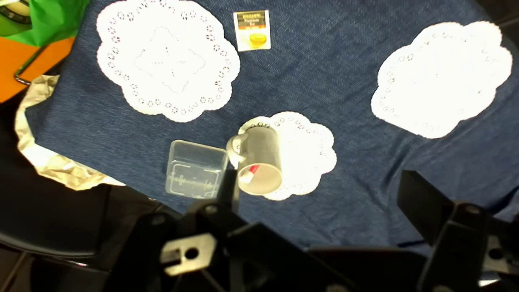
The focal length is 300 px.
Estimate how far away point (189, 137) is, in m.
0.65
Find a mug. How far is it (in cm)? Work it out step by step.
Pixel: (253, 146)
Opposite edges: (248, 129), (266, 194)
Apparent span = √((266 − 248)² + (194 − 129)²) = 67 px
True span ≈ 13.7 cm
Depth = focal length × true span ÷ apparent span = 300 × 13.7 ÷ 67 = 61.3 cm
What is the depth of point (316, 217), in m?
0.83
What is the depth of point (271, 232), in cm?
9.4
